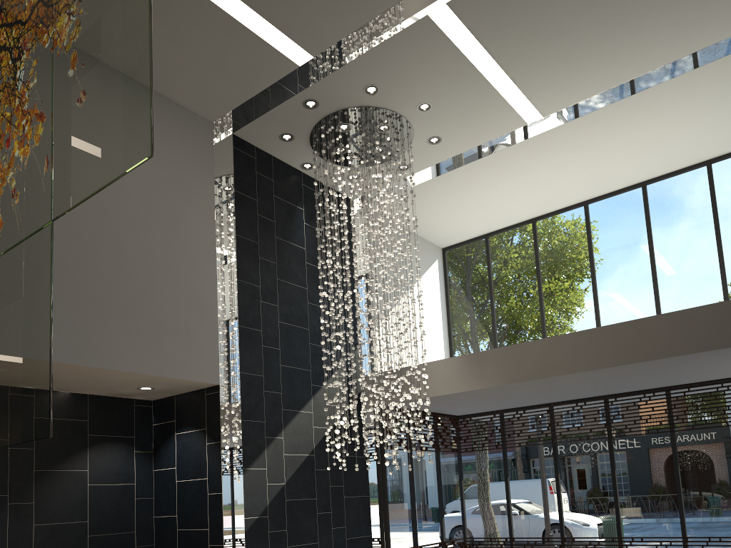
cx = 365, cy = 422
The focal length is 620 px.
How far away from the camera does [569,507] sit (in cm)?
965

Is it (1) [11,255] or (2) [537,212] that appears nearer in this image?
(1) [11,255]

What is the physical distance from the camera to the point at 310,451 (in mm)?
7908

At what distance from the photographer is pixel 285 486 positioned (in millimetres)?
7485

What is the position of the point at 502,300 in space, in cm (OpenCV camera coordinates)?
(236, -209, 1057)

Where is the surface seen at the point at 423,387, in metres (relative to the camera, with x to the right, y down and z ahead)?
(0.82, -0.48, 8.69)

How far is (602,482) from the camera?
30.7ft

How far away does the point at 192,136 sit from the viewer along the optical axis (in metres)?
6.98

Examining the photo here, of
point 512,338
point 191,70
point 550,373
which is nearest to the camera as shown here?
point 191,70

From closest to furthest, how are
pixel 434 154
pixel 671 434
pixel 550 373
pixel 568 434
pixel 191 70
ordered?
1. pixel 191 70
2. pixel 550 373
3. pixel 434 154
4. pixel 671 434
5. pixel 568 434

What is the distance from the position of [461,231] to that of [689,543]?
612 centimetres

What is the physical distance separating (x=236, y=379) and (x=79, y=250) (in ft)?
6.89

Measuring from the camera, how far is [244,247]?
7.42m

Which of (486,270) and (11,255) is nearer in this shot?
(11,255)

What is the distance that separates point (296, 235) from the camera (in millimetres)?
8191

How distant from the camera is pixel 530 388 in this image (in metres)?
8.33

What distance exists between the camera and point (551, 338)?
7587 millimetres

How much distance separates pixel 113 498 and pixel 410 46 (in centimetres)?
581

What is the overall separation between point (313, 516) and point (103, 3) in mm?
6696

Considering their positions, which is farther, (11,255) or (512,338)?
(512,338)

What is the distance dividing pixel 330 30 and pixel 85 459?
513 cm

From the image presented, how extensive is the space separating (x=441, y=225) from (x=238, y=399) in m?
5.29

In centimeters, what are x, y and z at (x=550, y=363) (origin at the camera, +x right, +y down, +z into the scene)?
(228, -72, 757)
